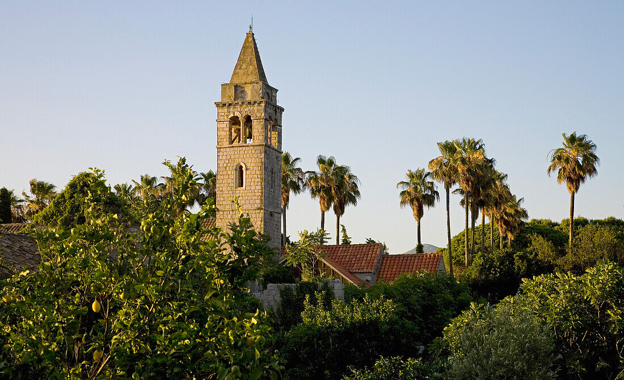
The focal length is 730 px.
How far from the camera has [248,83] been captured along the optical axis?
40625 mm

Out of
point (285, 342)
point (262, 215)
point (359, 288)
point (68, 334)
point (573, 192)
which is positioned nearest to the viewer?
point (68, 334)

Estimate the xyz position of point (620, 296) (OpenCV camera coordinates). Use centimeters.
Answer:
(750, 259, 1764)

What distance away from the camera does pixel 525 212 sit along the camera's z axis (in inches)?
2504

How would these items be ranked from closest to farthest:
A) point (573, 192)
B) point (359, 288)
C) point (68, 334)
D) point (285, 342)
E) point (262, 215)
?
point (68, 334) < point (285, 342) < point (359, 288) < point (262, 215) < point (573, 192)

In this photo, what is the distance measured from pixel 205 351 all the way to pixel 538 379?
9.75 m

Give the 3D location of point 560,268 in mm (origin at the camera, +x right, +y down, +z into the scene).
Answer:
(16420, 5205, 47938)

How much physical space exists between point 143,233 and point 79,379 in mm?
1919

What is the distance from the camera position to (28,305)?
852 cm

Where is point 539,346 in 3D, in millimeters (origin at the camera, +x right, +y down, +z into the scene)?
(5023, 3440, 16016)

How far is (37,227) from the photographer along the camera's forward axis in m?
36.5

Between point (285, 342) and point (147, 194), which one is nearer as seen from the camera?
point (147, 194)

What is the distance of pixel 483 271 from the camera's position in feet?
139

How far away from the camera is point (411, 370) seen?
1681 cm

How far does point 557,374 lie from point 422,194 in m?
38.7

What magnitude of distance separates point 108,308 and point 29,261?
12658 mm

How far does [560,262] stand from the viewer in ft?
161

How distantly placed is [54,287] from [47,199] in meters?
45.5

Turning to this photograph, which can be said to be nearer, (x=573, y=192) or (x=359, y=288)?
(x=359, y=288)

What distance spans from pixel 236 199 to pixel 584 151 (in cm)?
4378

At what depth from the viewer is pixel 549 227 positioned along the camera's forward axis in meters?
72.2

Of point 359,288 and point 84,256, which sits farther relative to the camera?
point 359,288

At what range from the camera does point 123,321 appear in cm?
808
